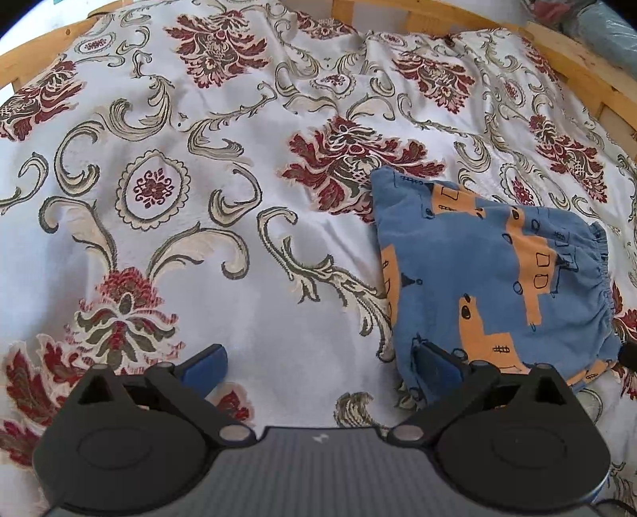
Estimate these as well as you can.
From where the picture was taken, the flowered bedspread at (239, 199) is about 0.220 m away.
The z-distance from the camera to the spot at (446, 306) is 0.173 m.
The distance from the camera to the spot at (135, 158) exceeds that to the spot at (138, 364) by 0.068 m.
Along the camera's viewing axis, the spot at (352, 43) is 0.435 m out.
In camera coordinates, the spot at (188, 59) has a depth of 0.288 m.
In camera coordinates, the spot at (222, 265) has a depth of 0.189 m.
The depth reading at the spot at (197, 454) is 0.050 m.
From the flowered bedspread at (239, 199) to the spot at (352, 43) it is 0.455 m.
